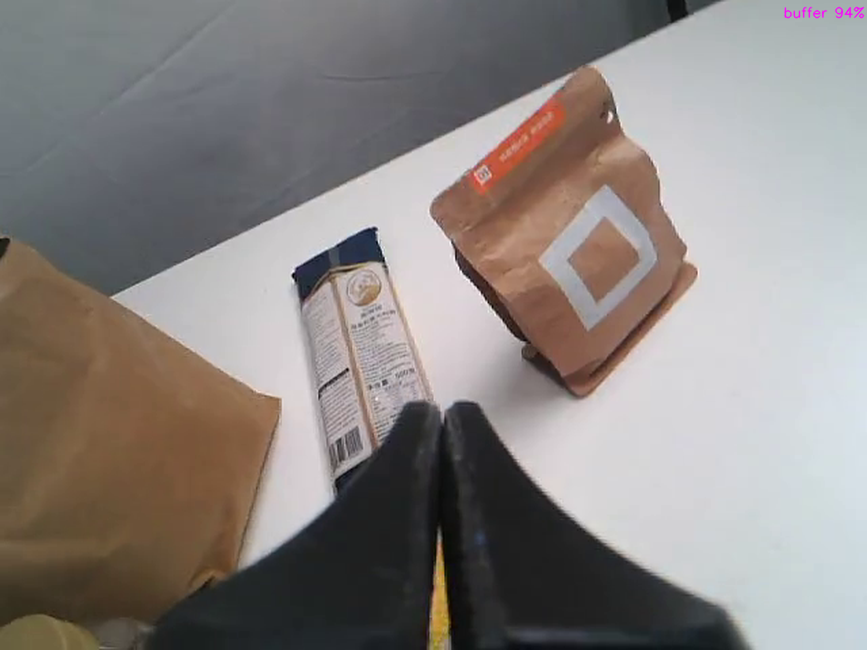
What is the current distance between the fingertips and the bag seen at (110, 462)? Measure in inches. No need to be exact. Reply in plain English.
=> Estimated at 13 inches.
